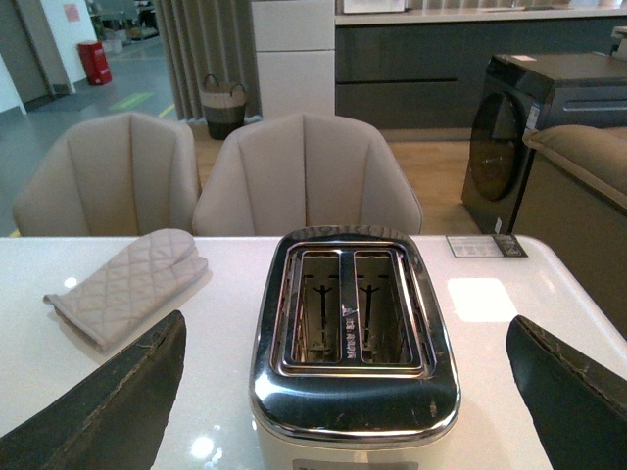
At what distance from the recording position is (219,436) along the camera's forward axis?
0.435m

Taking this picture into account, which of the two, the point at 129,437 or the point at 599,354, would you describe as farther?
the point at 599,354

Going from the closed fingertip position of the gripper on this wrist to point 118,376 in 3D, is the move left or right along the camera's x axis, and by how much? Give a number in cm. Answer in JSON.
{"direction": "left", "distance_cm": 4.5}

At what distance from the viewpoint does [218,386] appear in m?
0.489

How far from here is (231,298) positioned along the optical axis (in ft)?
2.047

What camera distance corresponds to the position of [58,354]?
1.746 feet

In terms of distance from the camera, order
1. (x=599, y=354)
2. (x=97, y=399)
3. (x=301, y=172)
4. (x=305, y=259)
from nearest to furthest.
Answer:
(x=97, y=399), (x=305, y=259), (x=599, y=354), (x=301, y=172)

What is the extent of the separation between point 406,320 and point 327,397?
9.9 centimetres

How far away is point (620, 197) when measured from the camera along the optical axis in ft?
3.670

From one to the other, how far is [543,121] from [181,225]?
4.818ft

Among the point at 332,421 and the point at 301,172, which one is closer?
the point at 332,421

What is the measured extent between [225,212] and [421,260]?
549 mm

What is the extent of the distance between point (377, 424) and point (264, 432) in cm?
7.7

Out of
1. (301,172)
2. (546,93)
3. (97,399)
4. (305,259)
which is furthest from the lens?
(546,93)

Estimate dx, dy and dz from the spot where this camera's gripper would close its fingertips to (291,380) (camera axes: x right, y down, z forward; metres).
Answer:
(-0.023, 0.077, 0.174)

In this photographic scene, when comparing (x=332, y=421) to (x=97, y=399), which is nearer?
(x=97, y=399)

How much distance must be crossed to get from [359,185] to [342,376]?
668 mm

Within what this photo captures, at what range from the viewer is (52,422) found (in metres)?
0.063

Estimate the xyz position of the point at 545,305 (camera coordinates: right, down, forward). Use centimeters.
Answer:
(36.1, 10.4, 60.3)

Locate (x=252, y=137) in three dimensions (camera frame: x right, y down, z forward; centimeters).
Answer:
(-13.8, -22.9, 87.6)

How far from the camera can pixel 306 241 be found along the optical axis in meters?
0.414

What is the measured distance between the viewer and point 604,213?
121.6cm

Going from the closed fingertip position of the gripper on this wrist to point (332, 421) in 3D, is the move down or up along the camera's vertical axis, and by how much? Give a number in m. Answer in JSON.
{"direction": "down", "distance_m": 0.095}

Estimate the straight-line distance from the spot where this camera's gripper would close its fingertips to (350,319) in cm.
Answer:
22.5

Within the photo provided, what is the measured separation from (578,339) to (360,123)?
0.603 m

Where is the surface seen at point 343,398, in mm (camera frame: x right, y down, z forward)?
(20, 108, 263)

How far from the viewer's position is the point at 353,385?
0.270 meters
